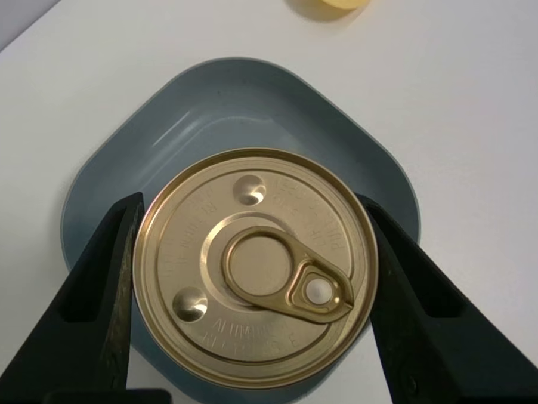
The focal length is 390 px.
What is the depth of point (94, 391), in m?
0.062
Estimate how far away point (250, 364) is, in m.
0.093
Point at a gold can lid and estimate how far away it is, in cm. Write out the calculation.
Pixel: (256, 249)
Opposite edges: (133, 268), (377, 268)
Span in pixels = 377 - 133 = 244 px
Physical span ≈ 6.2 cm
Distance from the camera = focal length × physical span / span in pixels = 390 × 6.2 / 244 = 9.9 cm
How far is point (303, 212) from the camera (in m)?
0.101
